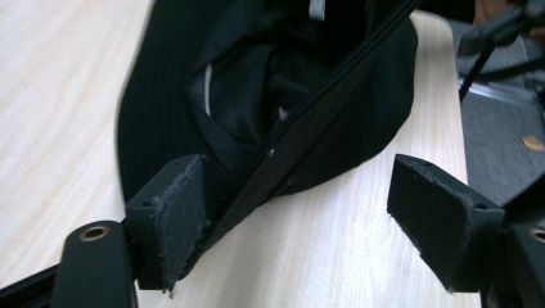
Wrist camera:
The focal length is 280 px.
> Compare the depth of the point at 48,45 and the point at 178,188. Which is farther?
point at 48,45
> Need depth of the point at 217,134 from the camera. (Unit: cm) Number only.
23.0
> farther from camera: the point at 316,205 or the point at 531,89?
point at 531,89
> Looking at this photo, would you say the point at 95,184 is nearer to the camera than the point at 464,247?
nope
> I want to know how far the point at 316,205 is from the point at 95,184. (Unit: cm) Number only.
16.8
